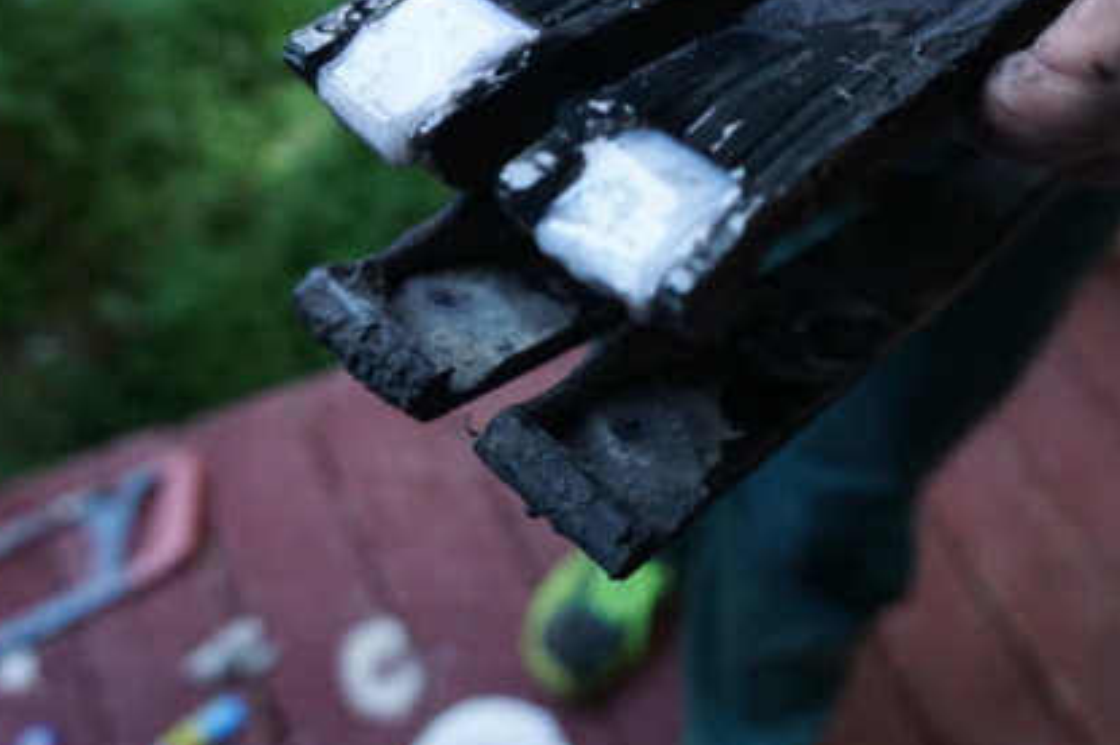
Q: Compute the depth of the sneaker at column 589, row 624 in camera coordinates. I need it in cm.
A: 94.0
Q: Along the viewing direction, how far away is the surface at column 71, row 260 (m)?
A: 1.285
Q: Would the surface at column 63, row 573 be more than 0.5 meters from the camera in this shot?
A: yep
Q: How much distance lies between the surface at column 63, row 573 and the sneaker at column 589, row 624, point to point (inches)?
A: 13.8
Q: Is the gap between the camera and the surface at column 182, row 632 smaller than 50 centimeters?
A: nope
